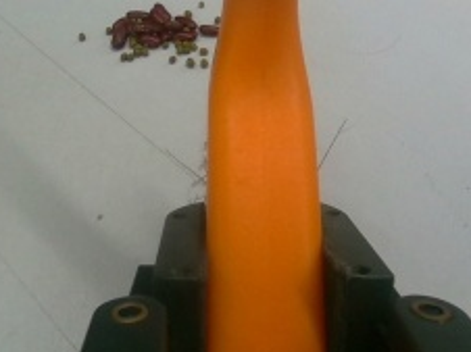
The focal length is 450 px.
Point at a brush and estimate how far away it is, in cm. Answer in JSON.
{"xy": [261, 173], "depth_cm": 8.9}
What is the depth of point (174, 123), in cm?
24.6
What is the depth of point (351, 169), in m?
0.23
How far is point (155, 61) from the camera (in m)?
0.27
